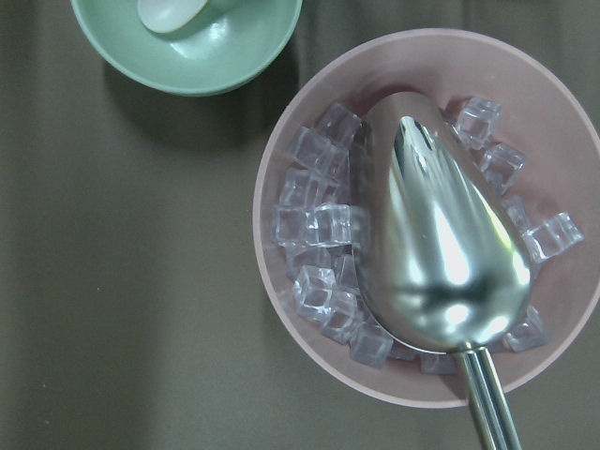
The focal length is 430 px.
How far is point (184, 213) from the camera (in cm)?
30.9
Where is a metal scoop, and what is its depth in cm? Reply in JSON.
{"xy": [442, 262], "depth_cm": 22.5}
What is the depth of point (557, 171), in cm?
26.9
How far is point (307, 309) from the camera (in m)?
0.251
